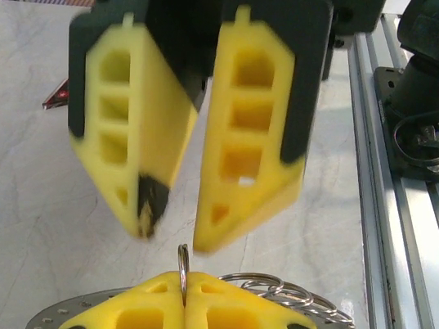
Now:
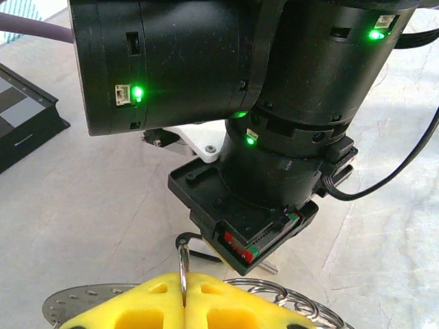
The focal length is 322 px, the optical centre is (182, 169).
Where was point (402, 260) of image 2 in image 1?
[307, 269]
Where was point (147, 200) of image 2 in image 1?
[27, 265]
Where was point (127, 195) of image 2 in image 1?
[0, 263]
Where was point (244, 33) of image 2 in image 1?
moved
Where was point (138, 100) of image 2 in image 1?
moved
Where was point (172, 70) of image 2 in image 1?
moved
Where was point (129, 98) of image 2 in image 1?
moved
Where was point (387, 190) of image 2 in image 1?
hidden
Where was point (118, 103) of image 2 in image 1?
moved
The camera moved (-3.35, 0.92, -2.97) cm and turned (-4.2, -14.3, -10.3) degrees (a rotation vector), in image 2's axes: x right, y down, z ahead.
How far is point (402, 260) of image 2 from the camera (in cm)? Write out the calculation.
Same point in image 1: (307, 269)
Lens distortion: small
Corrected for the turn = (307, 269) rotated by (4.2, 14.3, 10.3) degrees = (385, 286)
Shift in y = 286 − 260 = 26 px
Pixels from centre = 286 − 169 = 117 px
Depth = (focal length × move down − pixels from centre × move ahead) ÷ shift = (322 × 0.92 − 117 × (-2.97)) ÷ 26 = (296.24 − (-347.49)) ÷ 26 = 643.73 ÷ 26 = 24.8 cm
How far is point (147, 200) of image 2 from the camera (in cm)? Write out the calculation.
Same point in image 1: (27, 265)
Lens distortion: small
Corrected for the turn = (27, 265) rotated by (4.2, 14.3, 10.3) degrees = (107, 213)
Shift in x = 107 − 147 = -40 px
Pixels from centre = 107 − 182 = -75 px
Depth = (focal length × move right − pixels from centre × move ahead) ÷ shift = (322 × (-3.35) − (-75) × (-2.97)) ÷ (-40) = (-1078.7 − 222.75) ÷ (-40) = -1301.45 ÷ (-40) = 32.5 cm
